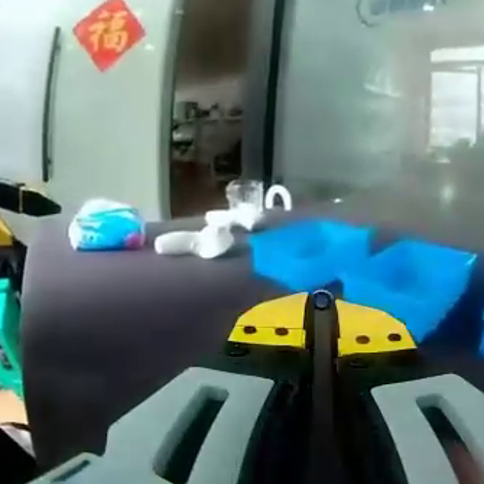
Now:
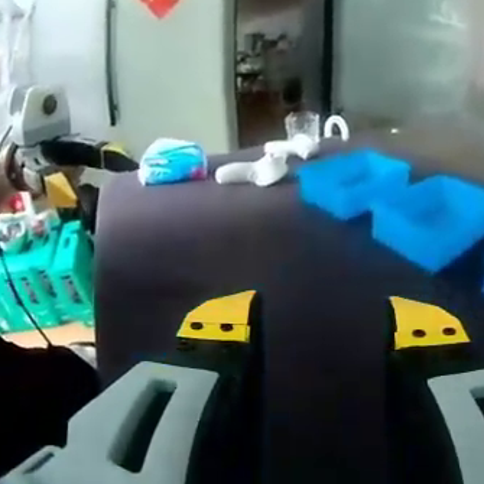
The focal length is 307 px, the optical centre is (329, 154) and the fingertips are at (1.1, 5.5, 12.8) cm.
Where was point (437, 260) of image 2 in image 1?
[427, 325]
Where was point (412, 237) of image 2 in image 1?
[391, 303]
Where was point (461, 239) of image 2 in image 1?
[442, 300]
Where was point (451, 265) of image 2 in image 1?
[437, 327]
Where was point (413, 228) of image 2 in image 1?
[391, 294]
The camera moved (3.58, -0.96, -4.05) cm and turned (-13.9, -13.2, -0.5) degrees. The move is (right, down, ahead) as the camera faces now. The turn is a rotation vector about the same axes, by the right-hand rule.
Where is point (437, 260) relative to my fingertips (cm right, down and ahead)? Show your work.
Match in image 1: (427, 325)
Lens distortion: large, but it has little effect on this depth
Corrected for the turn = (427, 325) rotated by (13.9, 13.2, 0.5) degrees = (496, 250)
Shift in x = 496 − 437 = 59 px
Pixels from centre = 496 − 329 = 167 px
Depth = (focal length × move right − pixels from centre × move ahead) / shift = (307 × 3.58 − 167 × (-4.05)) / 59 = (1099.06 − (-676.35)) / 59 = 1775.41 / 59 = 30.1 cm
Right of the camera ≈ 11.5 cm
Down from the camera ≈ 11.5 cm
From the fingertips = (right, down, depth) − fingertips = (11.5, 11.5, 30.1) − (1.1, 5.5, 12.8) = (10.4, 6.0, 17.3) cm
Between the fingers? no
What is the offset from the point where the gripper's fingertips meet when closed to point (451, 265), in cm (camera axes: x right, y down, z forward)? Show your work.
Match in image 1: (437, 327)
Lens distortion: large, but it has little effect on this depth
Corrected for the turn = (437, 327) rotated by (13.9, 13.2, 0.5) degrees = (507, 253)
Shift in x = 507 − 451 = 56 px
Pixels from centre = 507 − 329 = 178 px
Depth = (focal length × move right − pixels from centre × move ahead) / shift = (307 × 3.58 − 178 × (-4.05)) / 56 = (1099.06 − (-720.9)) / 56 = 1819.96 / 56 = 32.5 cm
Right of the camera ≈ 14.3 cm
Down from the camera ≈ 13.1 cm
From the fingertips = (right, down, depth) − fingertips = (14.3, 13.1, 32.5) − (1.1, 5.5, 12.8) = (13.2, 7.6, 19.7) cm
Between the fingers? no
